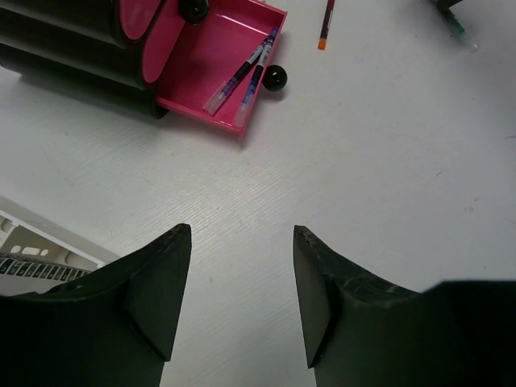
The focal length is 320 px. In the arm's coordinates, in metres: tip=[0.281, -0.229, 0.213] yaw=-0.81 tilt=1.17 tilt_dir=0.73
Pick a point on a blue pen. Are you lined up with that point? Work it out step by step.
Blue pen: at (246, 104)
Spot straight below the gripper: (232, 264)
Gap right in the picture ≈ 0.012 m
Gap up in the picture ≈ 0.183 m
Picture right, in the arm's axes = (cos(yaw), sin(yaw)) = (cos(-0.81), sin(-0.81)) = (0.689, -0.724)
Picture up, in the arm's axes = (-sin(yaw), cos(yaw)) = (0.724, 0.689)
Move = gap right × picture right + gap up × picture up = 0.012 × (0.689, -0.724) + 0.183 × (0.724, 0.689) = (0.141, 0.117) m
New position = tip + move = (0.281, -0.229) + (0.141, 0.117) = (0.422, -0.112) m
Length of the move = √(0.141² + 0.117²) = 0.183 m
Lined up (within 0.02 m)? 0.183 ≥ 0.02, so no
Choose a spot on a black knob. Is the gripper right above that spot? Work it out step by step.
Black knob: at (275, 80)
Spot straight below the gripper: (232, 264)
Gap right in the picture ≈ 0.045 m
Gap up in the picture ≈ 0.208 m
Picture right, in the arm's axes = (cos(yaw), sin(yaw)) = (cos(-0.81), sin(-0.81)) = (0.689, -0.724)
Picture up, in the arm's axes = (-sin(yaw), cos(yaw)) = (0.724, 0.689)
Move = gap right × picture right + gap up × picture up = 0.045 × (0.689, -0.724) + 0.208 × (0.724, 0.689) = (0.182, 0.111) m
New position = tip + move = (0.281, -0.229) + (0.182, 0.111) = (0.463, -0.118) m
Length of the move = √(0.182² + 0.111²) = 0.213 m
Lined up (within 0.02 m)? 0.213 ≥ 0.02, so no
